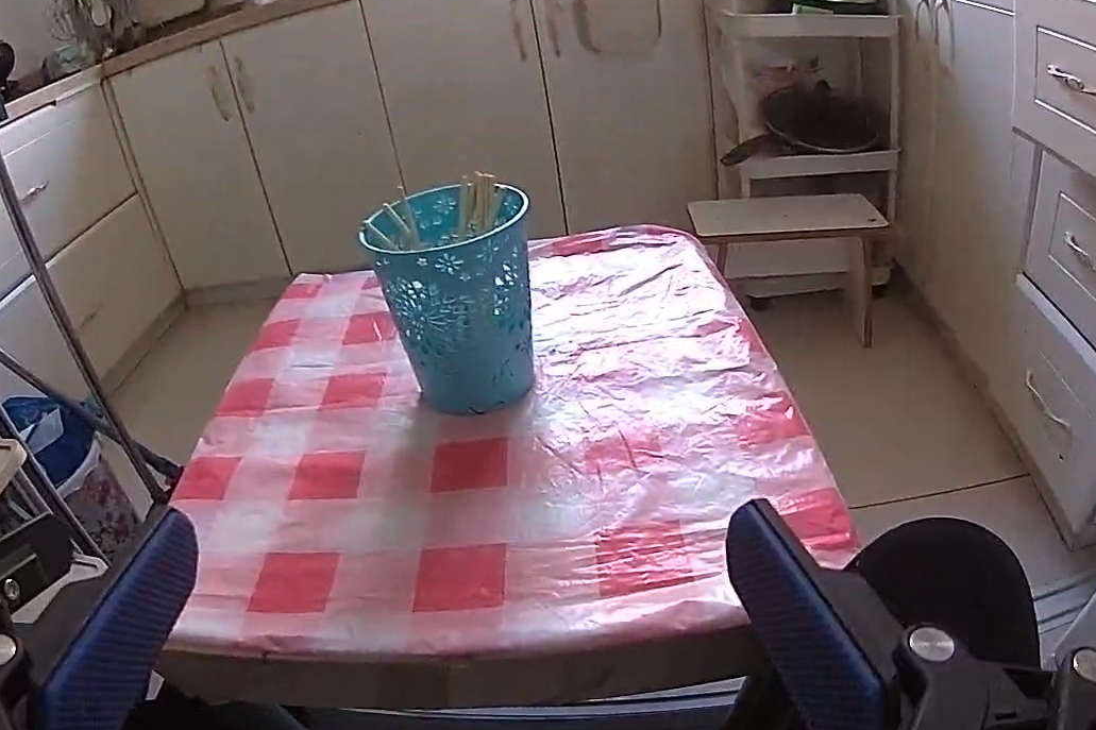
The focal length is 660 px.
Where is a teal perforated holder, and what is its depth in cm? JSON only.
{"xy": [456, 302], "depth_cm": 47.7}
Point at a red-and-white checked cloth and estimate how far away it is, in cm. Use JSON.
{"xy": [512, 470], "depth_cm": 47.5}
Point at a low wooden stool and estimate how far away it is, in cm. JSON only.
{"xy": [789, 225], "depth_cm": 107.0}
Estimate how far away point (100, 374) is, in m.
1.470
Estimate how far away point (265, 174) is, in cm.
159.1
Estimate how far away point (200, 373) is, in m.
1.547
